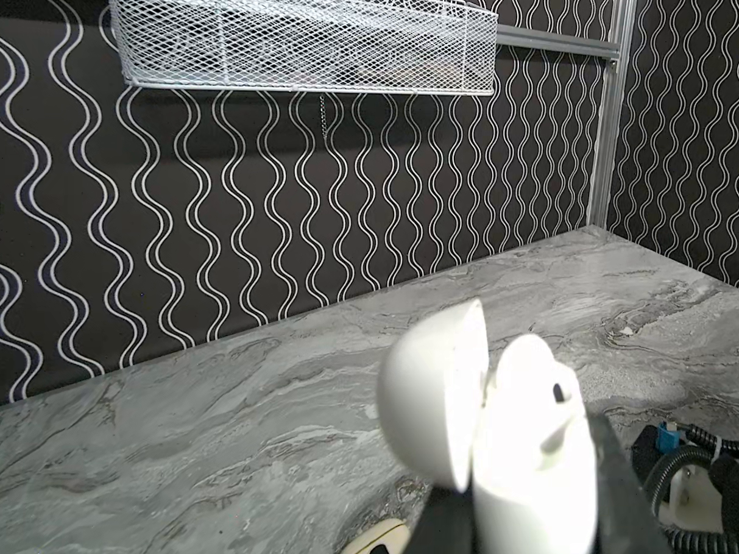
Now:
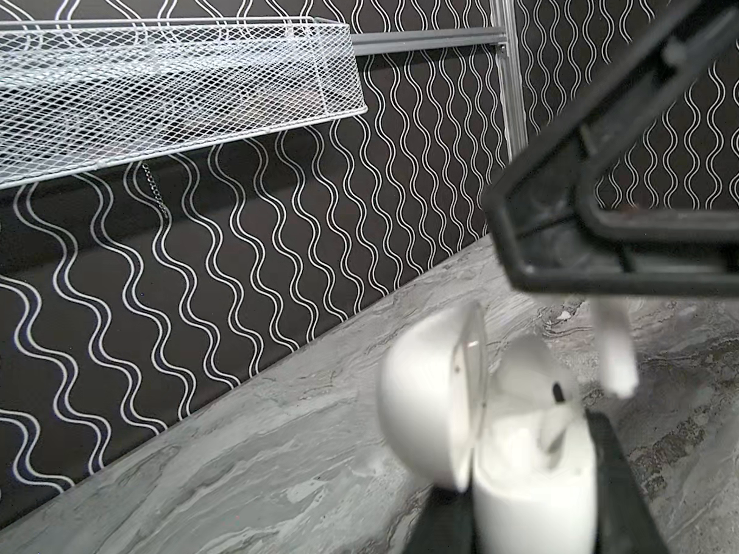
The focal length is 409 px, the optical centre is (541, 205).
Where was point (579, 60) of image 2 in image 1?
[686, 91]
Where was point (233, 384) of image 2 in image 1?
[324, 303]
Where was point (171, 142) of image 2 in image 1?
[336, 82]
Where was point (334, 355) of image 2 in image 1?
[412, 303]
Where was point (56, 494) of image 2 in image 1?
[182, 348]
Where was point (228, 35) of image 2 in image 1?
[396, 3]
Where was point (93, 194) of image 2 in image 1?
[266, 110]
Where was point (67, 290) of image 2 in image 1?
[230, 184]
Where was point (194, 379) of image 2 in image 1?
[296, 288]
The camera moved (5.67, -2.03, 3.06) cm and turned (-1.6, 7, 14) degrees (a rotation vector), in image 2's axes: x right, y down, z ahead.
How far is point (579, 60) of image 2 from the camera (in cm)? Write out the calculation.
Same point in image 1: (686, 91)
Lens distortion: small, but non-square pixels can throw off triangulation
Depth ~ 85.7 cm
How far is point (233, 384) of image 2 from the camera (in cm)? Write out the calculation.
Same point in image 1: (324, 303)
Lens distortion: small, but non-square pixels can throw off triangulation
Depth ~ 57.6 cm
